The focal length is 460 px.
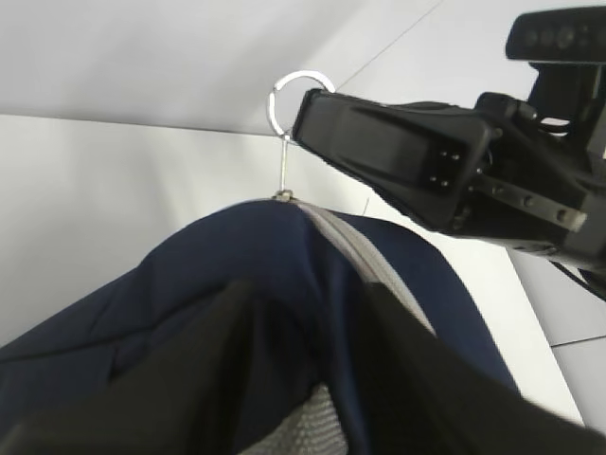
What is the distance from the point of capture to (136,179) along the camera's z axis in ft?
1.183

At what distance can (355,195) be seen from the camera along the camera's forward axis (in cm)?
54.8

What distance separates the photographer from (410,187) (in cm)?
20.1

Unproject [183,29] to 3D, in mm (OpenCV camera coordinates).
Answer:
(-83, -127, 327)

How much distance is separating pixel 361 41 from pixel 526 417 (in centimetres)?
39.5

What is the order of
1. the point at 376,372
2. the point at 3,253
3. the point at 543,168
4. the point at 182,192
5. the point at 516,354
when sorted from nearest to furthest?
the point at 376,372, the point at 543,168, the point at 3,253, the point at 182,192, the point at 516,354

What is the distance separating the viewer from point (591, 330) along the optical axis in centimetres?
67.6

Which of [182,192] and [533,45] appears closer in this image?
[533,45]

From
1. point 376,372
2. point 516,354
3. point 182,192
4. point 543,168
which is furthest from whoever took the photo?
point 516,354

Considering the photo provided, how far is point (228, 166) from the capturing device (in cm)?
43.2

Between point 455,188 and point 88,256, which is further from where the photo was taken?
point 88,256

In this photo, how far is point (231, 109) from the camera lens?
43.7 cm

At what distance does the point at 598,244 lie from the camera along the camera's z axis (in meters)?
0.185

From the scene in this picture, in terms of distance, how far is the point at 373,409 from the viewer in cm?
10.2

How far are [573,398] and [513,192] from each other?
65.2 cm

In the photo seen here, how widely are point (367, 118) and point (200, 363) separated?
135 millimetres

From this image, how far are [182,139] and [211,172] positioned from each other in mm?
38

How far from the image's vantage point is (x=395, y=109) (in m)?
0.192

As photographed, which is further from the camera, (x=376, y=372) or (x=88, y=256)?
(x=88, y=256)

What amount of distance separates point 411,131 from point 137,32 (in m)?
0.214

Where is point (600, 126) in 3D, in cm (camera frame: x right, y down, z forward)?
(12.6, -3.6, 19.9)

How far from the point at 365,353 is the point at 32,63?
299mm

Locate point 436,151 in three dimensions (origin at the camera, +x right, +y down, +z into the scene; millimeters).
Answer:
(56, -25, 196)
